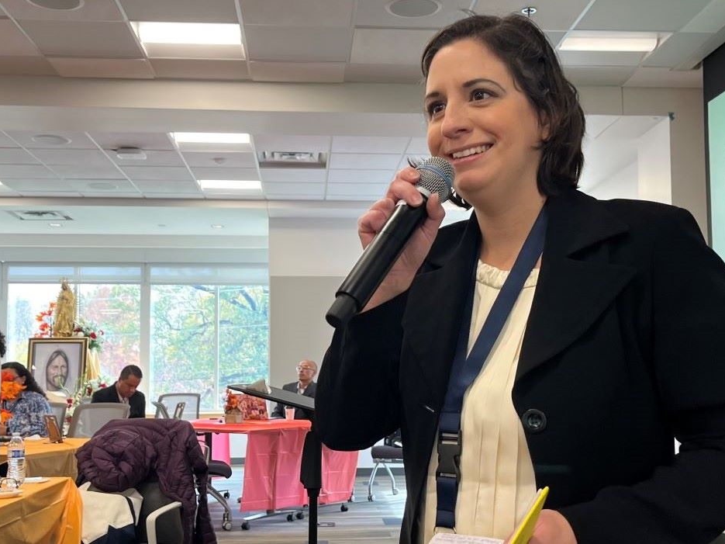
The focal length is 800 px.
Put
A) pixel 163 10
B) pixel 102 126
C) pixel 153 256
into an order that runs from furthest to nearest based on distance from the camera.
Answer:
pixel 153 256 → pixel 102 126 → pixel 163 10

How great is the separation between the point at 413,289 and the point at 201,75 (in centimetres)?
581

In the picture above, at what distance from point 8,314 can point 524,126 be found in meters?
14.9

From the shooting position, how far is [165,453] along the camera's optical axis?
14.5 feet

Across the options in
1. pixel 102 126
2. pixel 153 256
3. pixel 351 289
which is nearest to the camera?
pixel 351 289

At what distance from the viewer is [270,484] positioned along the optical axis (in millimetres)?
7822

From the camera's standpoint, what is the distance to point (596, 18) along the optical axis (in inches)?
218

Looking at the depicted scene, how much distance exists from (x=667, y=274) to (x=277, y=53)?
5496 millimetres

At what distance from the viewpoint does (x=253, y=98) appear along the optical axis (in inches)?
264

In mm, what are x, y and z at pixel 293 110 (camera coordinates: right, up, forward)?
(-578, 1352, 6741)

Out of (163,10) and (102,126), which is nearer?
(163,10)

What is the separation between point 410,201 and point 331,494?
25.2 feet

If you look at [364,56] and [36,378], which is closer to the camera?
[364,56]

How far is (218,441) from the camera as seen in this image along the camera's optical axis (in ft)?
34.8

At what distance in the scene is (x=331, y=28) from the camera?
5652 millimetres

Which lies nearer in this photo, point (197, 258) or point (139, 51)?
point (139, 51)

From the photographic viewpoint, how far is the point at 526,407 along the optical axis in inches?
36.4

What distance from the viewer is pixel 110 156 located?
8.78 m

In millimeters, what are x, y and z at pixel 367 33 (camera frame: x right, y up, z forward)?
(33, 1699, 5742)

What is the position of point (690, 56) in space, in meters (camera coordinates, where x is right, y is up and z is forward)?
(2.55, 1.67, 6.25)

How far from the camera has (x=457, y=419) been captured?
3.29 feet

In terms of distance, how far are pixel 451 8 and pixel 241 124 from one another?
243 cm

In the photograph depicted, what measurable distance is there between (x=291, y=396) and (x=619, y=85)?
549 cm
